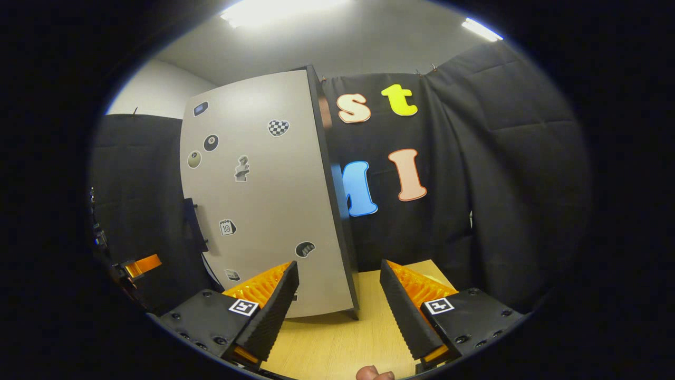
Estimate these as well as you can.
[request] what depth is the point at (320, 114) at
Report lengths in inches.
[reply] 13.7
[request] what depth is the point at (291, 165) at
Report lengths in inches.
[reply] 13.9
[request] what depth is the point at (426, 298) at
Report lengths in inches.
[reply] 3.0
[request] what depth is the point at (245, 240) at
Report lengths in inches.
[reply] 14.1
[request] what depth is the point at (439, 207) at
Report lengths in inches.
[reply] 32.8
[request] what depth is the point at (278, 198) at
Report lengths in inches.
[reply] 14.1
